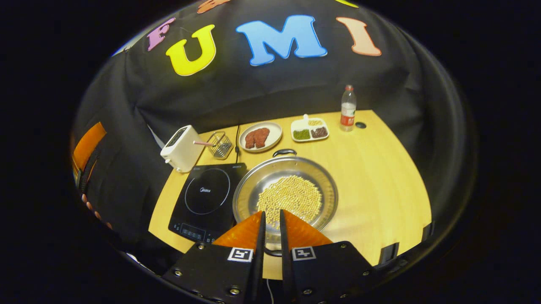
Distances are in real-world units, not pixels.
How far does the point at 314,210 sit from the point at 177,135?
2.273 feet

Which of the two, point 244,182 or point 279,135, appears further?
point 279,135

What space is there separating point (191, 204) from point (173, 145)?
12.37 inches

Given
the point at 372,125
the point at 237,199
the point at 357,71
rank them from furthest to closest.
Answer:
the point at 372,125
the point at 357,71
the point at 237,199

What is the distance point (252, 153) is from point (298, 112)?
345 mm

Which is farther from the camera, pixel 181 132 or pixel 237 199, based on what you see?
pixel 181 132

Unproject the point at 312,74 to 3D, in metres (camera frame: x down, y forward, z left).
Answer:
(-0.413, 0.488, -0.186)

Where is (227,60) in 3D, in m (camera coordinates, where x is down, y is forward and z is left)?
(-0.487, 0.438, 0.196)

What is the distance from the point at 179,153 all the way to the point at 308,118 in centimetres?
66.0

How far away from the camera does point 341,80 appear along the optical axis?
47.6cm

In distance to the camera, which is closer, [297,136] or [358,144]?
[358,144]

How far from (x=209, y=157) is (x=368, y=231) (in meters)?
0.733

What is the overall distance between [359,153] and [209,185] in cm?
56.5

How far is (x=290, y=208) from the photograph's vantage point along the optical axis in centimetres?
33.9

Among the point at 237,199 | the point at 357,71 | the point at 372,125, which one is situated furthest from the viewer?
the point at 372,125

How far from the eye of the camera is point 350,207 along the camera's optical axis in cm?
32.0

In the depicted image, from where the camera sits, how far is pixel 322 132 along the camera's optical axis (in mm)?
549

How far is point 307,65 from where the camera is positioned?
0.451m

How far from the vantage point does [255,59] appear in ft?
1.453

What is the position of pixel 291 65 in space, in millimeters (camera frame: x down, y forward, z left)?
(-446, 463, -90)

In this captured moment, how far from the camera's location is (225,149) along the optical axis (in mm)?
613

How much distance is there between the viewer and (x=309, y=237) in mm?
86

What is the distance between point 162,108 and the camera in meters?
0.570
